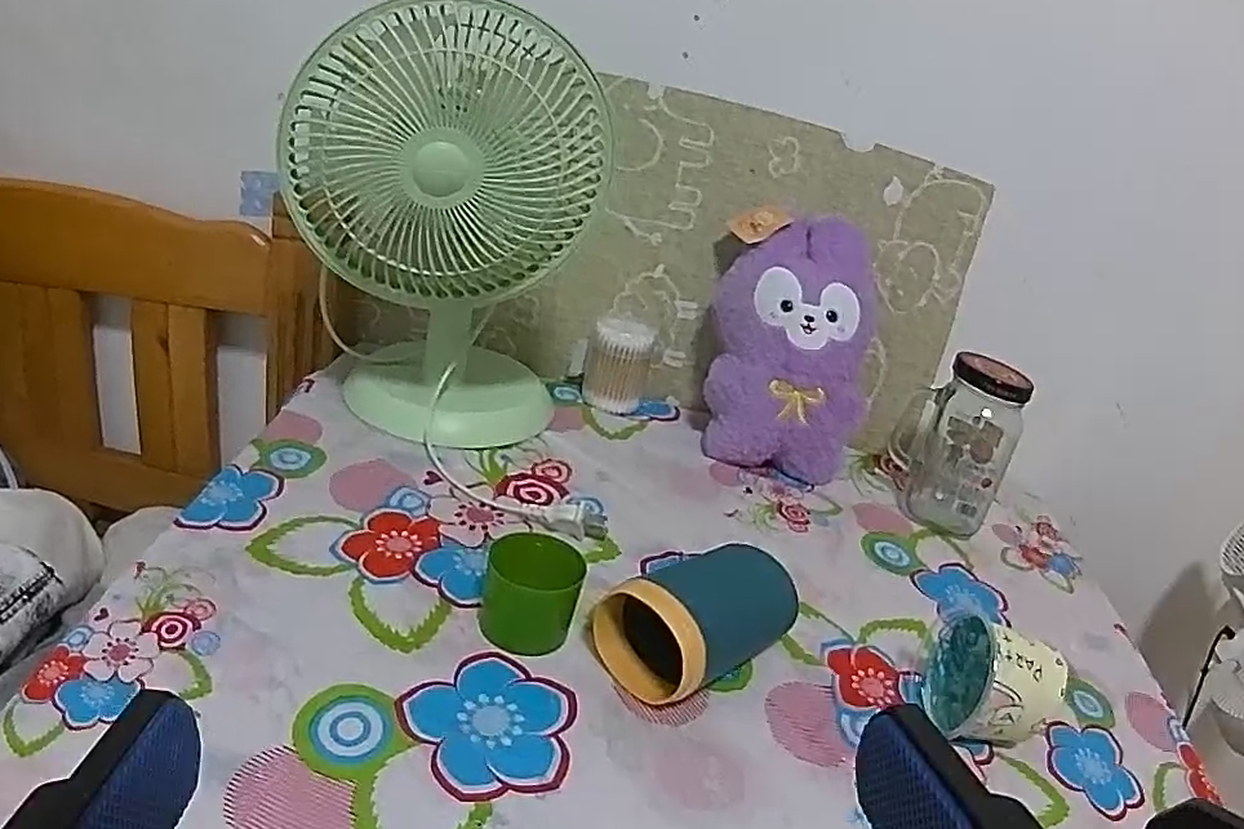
Q: Scanning this photo from bottom to top, which do you reach first, the green desk fan or the cotton-swab jar?
1) the cotton-swab jar
2) the green desk fan
A: 1
Q: A point further along the ray from the purple plush toy past the green desk fan lies on which side of the green desk fan, left or right?
1) left
2) right
A: 1
Q: Using only one horizontal arrow key, which one, left or right, walks a crosshair from the purple plush toy onto the green desk fan?
1) right
2) left
A: 2
